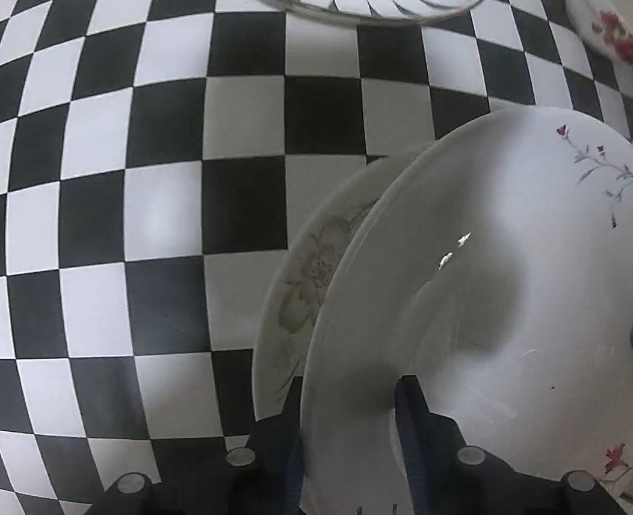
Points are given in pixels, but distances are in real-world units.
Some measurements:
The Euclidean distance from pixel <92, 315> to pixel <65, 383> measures 45mm.
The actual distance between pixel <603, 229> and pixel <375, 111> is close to 139mm.
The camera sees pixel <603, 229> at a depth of 139mm.
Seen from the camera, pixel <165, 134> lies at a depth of 180mm.
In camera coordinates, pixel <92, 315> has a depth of 170mm.
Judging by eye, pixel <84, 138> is 173mm from the camera.
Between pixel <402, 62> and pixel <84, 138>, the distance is 194mm.
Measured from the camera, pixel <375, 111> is 200mm away.
